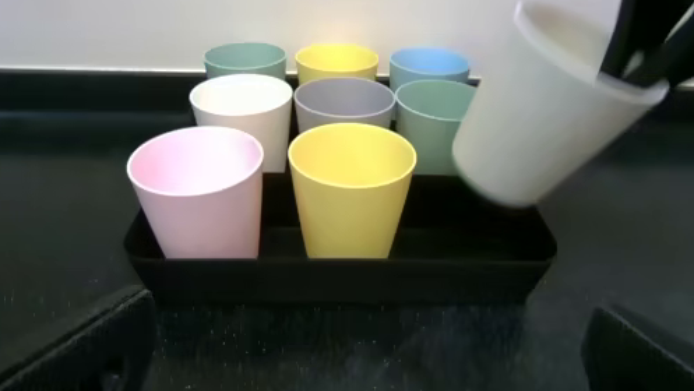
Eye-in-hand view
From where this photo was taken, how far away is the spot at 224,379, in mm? 246 millimetres
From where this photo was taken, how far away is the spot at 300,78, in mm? 420 millimetres
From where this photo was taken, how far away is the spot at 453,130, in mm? 319 millimetres
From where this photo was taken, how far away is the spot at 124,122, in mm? 501 millimetres
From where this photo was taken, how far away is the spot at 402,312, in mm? 289 millimetres
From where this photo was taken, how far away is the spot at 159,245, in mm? 276 millimetres
